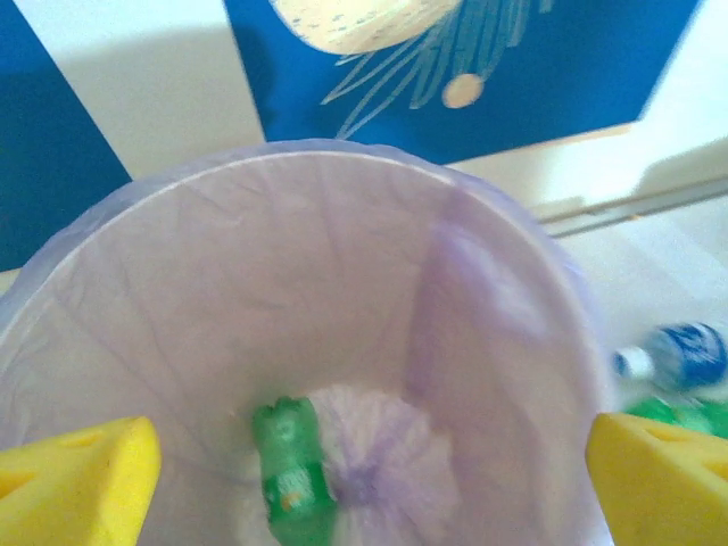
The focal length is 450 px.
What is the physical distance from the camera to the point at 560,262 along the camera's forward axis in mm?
199

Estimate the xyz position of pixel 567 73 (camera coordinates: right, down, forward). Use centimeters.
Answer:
(19.6, -19.3, 42.9)

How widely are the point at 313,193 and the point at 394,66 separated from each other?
0.561 feet

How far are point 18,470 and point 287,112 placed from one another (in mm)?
357

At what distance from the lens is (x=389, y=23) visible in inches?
13.69

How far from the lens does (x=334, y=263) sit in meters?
0.326

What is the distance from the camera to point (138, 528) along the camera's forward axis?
88 millimetres

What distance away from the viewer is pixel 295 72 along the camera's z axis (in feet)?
1.179

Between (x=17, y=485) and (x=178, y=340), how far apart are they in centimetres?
24.7

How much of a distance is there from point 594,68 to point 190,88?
0.374m

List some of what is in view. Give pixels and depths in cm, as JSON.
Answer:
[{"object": "bin", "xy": [228, 251], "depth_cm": 29.6}]

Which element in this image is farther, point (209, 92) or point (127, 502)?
point (209, 92)

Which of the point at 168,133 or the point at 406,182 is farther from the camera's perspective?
the point at 168,133

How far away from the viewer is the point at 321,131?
0.410 m

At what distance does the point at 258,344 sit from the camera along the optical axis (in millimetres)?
375

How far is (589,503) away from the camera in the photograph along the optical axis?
0.147m

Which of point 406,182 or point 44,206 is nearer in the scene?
point 406,182

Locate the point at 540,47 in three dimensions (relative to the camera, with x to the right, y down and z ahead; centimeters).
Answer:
(15.9, -20.3, 39.9)
